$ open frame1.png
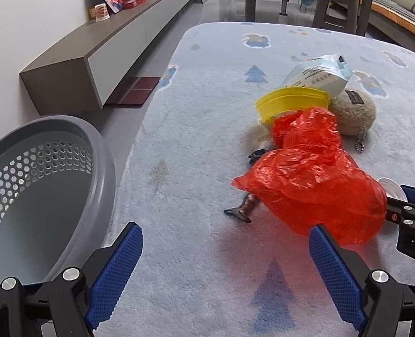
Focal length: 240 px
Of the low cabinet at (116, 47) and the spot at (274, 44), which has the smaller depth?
The spot at (274, 44).

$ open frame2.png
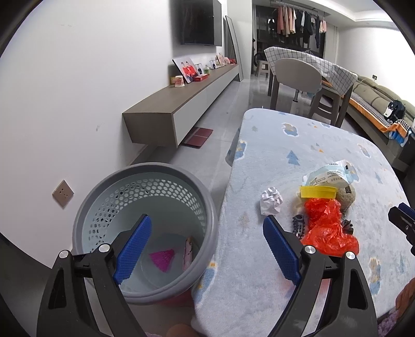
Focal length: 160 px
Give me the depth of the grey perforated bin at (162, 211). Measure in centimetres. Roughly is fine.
Approximately 39 cm.

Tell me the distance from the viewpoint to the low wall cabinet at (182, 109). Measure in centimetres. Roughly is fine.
Approximately 77 cm.

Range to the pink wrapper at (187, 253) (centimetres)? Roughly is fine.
Approximately 40 cm.

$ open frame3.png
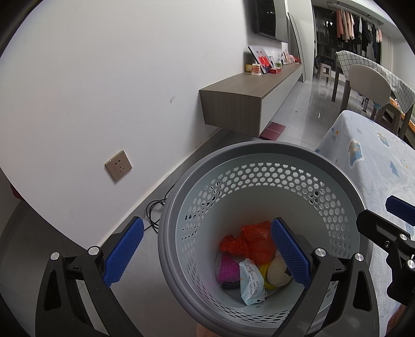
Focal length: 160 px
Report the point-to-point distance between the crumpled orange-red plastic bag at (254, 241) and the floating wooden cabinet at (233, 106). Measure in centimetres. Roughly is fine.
Approximately 59 cm.

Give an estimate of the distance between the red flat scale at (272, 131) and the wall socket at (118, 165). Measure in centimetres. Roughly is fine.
Approximately 100 cm.

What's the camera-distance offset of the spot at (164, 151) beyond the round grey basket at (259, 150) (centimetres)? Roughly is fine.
Approximately 45 cm.

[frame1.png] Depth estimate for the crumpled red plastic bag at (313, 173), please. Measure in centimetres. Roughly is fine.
Approximately 14 cm.

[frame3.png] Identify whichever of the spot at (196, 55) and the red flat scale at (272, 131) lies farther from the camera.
The red flat scale at (272, 131).

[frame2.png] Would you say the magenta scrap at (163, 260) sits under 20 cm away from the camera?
No.

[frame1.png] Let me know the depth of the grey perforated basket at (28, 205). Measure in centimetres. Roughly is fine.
Approximately 32 cm.

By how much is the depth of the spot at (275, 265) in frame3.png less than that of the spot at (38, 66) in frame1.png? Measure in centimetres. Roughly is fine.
36 cm.

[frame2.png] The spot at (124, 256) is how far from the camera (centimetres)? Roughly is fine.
Approximately 7 cm.

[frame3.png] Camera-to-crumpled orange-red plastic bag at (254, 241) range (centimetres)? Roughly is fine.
Approximately 31 cm.

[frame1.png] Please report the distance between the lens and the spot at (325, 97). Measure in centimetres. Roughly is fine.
Approximately 20 cm.

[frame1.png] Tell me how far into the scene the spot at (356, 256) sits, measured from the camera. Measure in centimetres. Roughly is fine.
Approximately 8 cm.

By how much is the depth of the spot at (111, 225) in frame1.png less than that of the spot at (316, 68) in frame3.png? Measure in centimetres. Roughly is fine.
228 cm.

